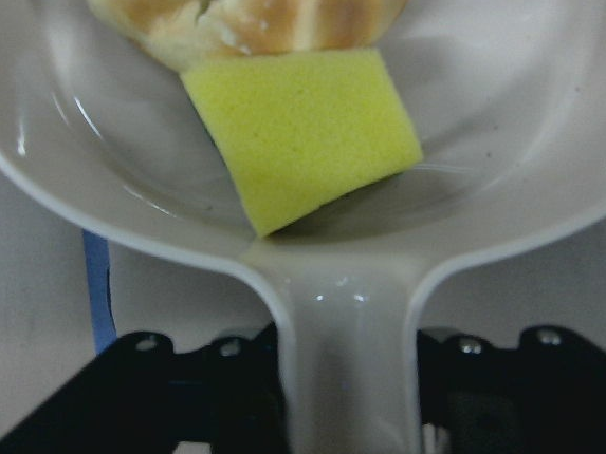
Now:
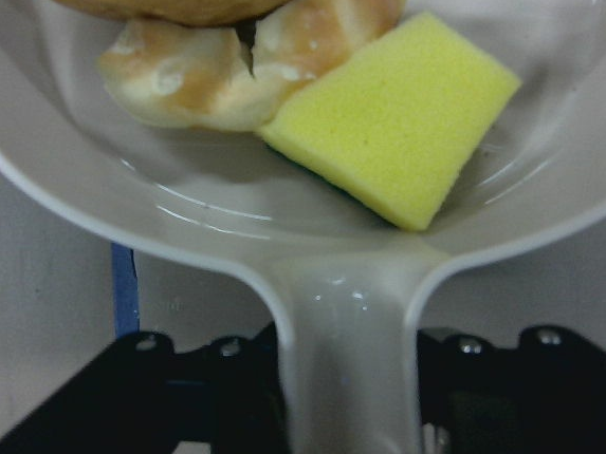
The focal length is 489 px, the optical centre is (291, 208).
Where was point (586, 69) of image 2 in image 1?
[536, 120]
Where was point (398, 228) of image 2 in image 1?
hidden
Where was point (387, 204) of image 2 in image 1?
hidden
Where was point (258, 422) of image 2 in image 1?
on the gripper
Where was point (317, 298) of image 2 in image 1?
moved
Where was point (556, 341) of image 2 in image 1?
on the gripper
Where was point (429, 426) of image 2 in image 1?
on the gripper
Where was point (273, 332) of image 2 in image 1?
on the gripper
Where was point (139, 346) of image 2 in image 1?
on the gripper
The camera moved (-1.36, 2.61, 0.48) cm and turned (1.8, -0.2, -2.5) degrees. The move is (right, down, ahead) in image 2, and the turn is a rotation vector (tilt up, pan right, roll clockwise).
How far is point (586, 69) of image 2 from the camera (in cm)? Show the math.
In image 1: (536, 120)
Lens distortion: small
Without the rotation = (536, 120) rotated by (-1.8, 0.2, 2.5) degrees = (540, 146)
Shift in y = 146 - 69 = 77 px
Pixels from centre = 146 - 208 = -62 px
Depth = (focal length × move down - pixels from centre × move ahead) / shift = (489 × 2.61 - (-62) × 0.48) / 77 = (1276.29 - (-29.76)) / 77 = 1306.05 / 77 = 17.0 cm
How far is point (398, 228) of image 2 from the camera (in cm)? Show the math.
In image 1: hidden, so can't triangulate
Depth ≈ 15.4 cm
